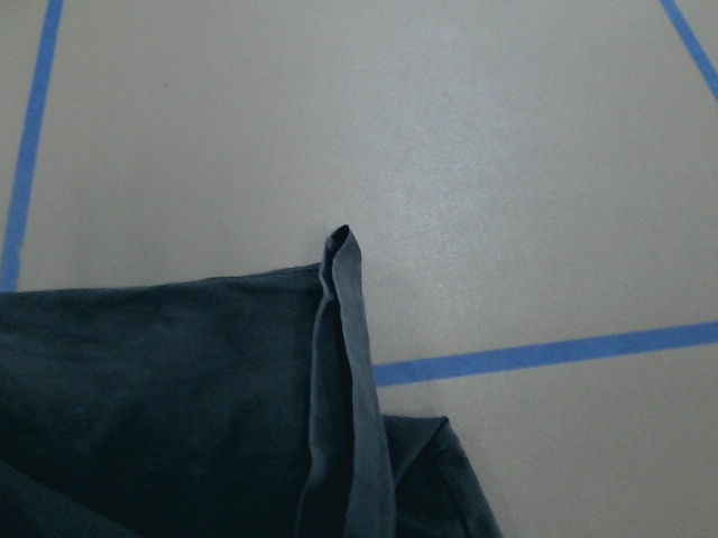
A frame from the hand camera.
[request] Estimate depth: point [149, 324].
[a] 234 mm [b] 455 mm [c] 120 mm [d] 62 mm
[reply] a
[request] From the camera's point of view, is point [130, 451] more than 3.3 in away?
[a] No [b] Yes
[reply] b
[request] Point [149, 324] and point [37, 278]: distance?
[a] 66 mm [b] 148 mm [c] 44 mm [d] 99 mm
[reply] a
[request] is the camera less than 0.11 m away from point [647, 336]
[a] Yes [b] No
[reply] b
